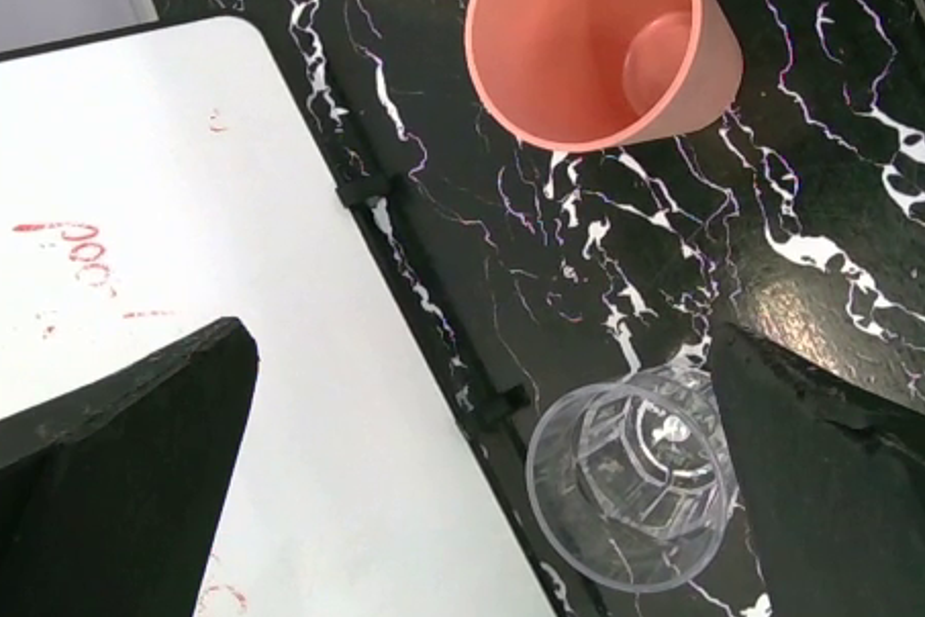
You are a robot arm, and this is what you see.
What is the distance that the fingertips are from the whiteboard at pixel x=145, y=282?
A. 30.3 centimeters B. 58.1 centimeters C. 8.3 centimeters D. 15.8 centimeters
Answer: A. 30.3 centimeters
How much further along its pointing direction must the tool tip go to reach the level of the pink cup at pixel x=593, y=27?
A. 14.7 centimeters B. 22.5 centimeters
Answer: B. 22.5 centimeters
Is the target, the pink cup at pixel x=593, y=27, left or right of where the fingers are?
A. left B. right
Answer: B. right
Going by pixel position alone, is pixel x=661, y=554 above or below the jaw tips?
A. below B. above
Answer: A. below
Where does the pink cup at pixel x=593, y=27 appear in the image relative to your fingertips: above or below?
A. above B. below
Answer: A. above
